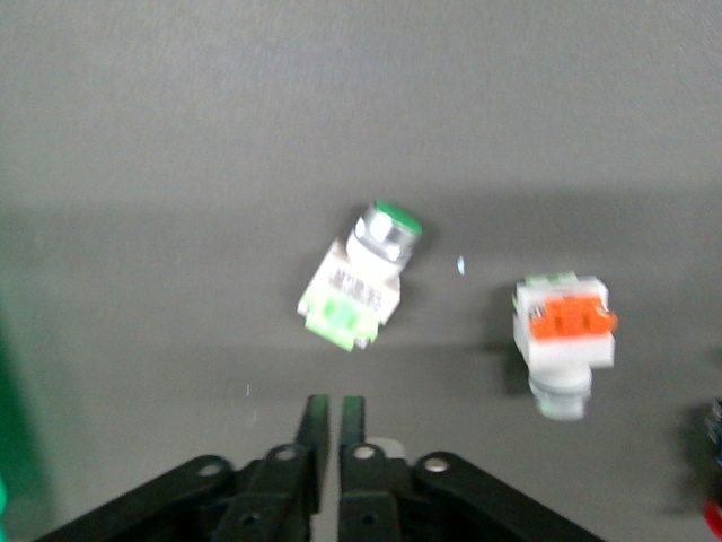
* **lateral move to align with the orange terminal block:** right: 98 millimetres
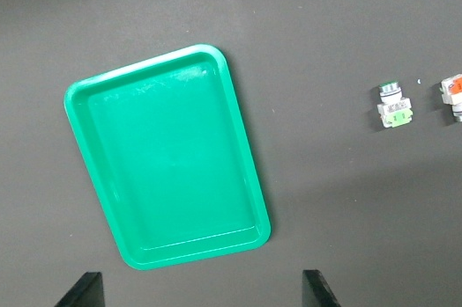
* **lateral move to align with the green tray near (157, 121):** left: 100 millimetres
